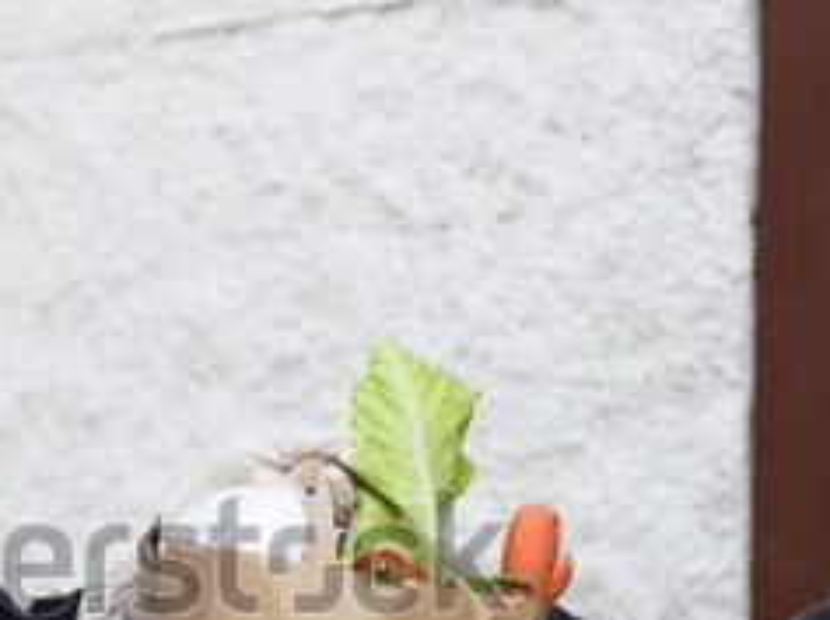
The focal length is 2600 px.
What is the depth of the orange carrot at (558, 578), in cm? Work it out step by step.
Edges: (567, 554), (553, 603)
Real size ≈ 5.1 cm
Apparent size = √((567 − 553)² + (603 − 554)²) = 51 px
Depth = focal length × real size ÷ apparent size = 2600 × 5.1 ÷ 51 = 260.0 cm
